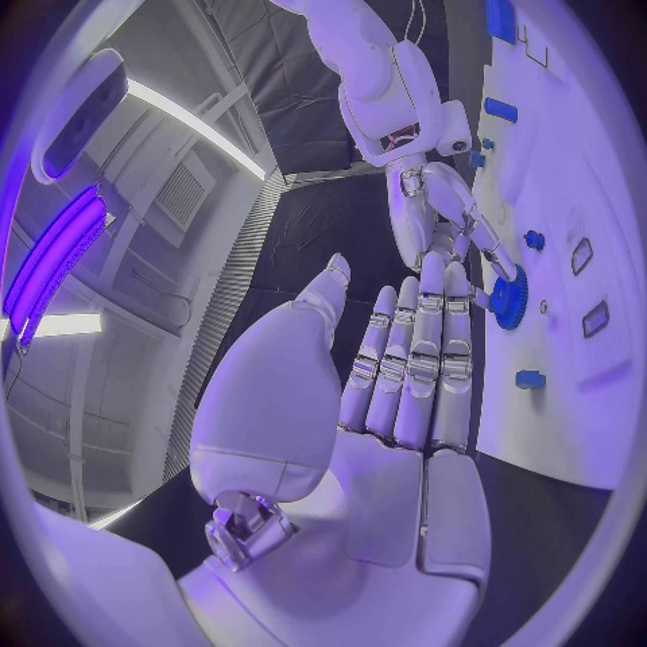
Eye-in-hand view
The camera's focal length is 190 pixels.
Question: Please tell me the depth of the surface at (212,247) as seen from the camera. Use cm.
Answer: 171.4

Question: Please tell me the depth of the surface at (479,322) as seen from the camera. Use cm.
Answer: 22.4

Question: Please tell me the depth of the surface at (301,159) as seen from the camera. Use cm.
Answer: 116.5

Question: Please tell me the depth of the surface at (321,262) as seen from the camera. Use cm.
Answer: 98.3

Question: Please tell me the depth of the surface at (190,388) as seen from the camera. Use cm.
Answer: 134.2

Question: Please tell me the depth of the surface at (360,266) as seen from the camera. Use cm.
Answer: 86.9

